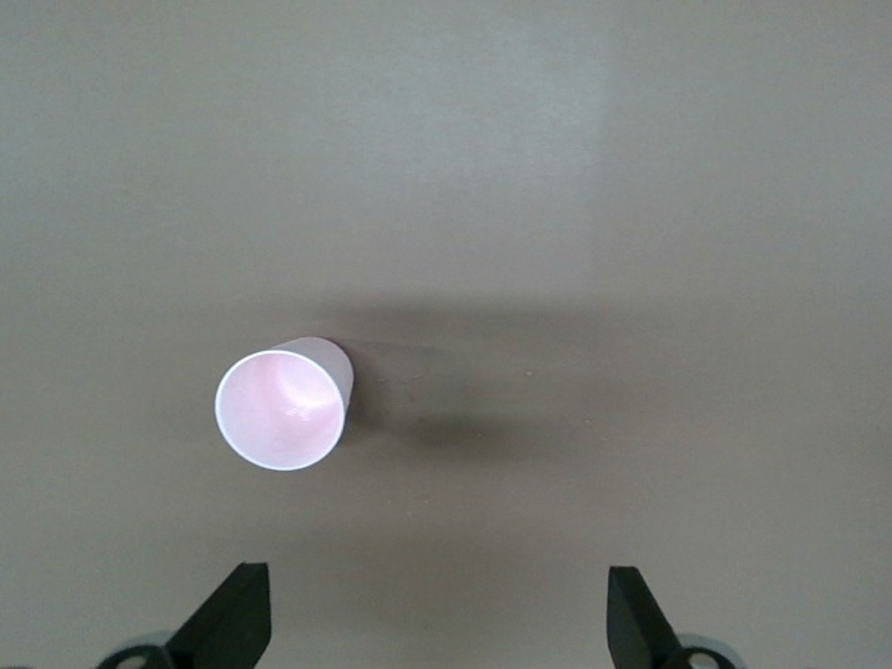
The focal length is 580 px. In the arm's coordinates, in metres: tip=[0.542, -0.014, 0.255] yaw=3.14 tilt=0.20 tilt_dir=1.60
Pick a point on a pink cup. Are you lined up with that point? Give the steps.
Pink cup: at (281, 403)
Spot straight below the gripper: (460, 342)
Error right in the picture ≈ -0.127 m
Error up in the picture ≈ -0.035 m
Picture right, in the arm's axes = (cos(yaw), sin(yaw)) = (cos(3.14), sin(3.14)) = (-1.000, 0.002)
Picture up, in the arm's axes = (-sin(yaw), cos(yaw)) = (-0.002, -1.000)
Move = error right × picture right + error up × picture up = -0.127 × (-1.000, 0.002) + (-0.035) × (-0.002, -1.000) = (0.127, 0.035) m
Target = tip + move = (0.542, -0.014) + (0.127, 0.035) = (0.669, 0.021) m
Distance to move = √(0.127² + 0.035²) = 0.132 m
Lined up (within 0.02 m)? 0.132 ≥ 0.02, so no
